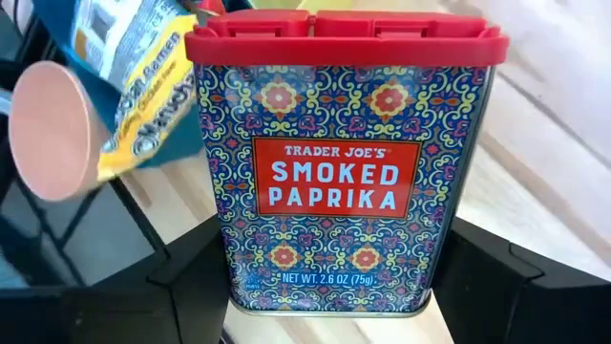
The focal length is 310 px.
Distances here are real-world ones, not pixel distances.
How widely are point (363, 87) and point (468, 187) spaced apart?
212mm

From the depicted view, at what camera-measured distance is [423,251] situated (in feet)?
0.27

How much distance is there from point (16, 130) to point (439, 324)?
48.5 centimetres

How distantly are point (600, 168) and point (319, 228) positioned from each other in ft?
0.75

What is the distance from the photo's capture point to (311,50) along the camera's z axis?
0.185 ft

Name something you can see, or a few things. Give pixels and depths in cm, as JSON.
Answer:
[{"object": "smoked paprika tin", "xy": [348, 172], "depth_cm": 7.1}]

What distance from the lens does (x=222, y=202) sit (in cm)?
7.5

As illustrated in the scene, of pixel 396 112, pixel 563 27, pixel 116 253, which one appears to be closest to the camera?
pixel 396 112

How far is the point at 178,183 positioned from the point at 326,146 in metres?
0.33

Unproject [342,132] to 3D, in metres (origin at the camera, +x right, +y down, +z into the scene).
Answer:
(0.008, -0.008, 0.066)

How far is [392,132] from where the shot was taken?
0.07 metres

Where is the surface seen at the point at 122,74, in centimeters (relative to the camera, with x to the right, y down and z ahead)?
(-17.3, -9.0, 29.3)

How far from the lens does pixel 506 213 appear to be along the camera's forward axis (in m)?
0.23

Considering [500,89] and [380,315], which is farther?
[500,89]

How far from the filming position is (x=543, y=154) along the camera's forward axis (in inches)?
8.47

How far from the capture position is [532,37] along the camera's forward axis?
0.21 m

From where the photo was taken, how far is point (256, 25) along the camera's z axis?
0.06 metres

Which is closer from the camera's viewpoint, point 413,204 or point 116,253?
point 413,204
